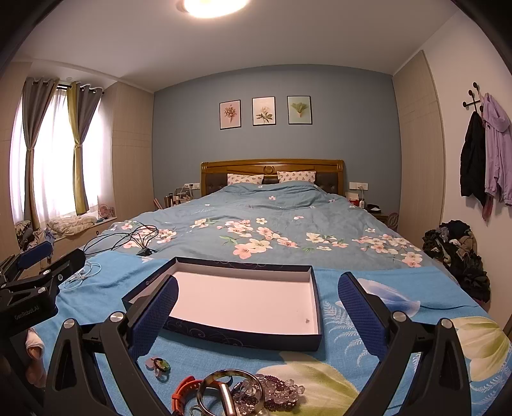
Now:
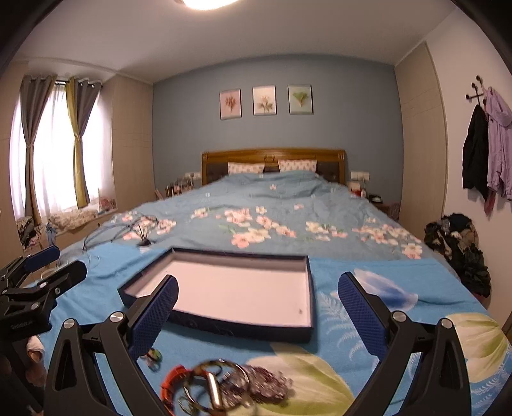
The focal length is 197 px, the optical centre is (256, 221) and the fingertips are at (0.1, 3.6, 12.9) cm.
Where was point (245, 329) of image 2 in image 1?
[253, 338]
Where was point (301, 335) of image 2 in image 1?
[309, 344]
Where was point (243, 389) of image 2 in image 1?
[255, 398]
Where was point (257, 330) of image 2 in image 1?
[265, 339]
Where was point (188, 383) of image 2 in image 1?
[200, 394]
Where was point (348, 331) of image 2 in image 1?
[354, 338]
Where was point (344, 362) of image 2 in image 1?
[352, 368]
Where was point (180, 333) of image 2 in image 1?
[187, 344]
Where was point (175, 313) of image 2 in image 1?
[182, 323]
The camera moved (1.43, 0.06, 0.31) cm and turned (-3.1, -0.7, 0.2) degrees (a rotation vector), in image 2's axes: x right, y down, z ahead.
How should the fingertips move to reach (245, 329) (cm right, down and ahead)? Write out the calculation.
In image 1: (253, 338)
Lens distortion: too large to triangulate
Depth by eye ≈ 21.2 cm
Right of the camera ≈ -1.4 cm
Down from the camera ≈ 13.0 cm
From the fingertips = (right, down, depth) − fingertips = (-1.4, 13.0, 21.2) − (0.1, 3.6, 12.9) = (-1.5, 9.4, 8.3) cm
Between the fingers? no
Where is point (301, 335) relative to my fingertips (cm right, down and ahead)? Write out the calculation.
In image 1: (309, 344)
Lens distortion: too large to triangulate
Depth by eye ≈ 20.2 cm
Right of the camera ≈ 5.3 cm
Down from the camera ≈ 13.6 cm
From the fingertips = (right, down, depth) − fingertips = (5.3, 13.6, 20.2) − (0.1, 3.6, 12.9) = (5.2, 10.0, 7.3) cm
Between the fingers? no
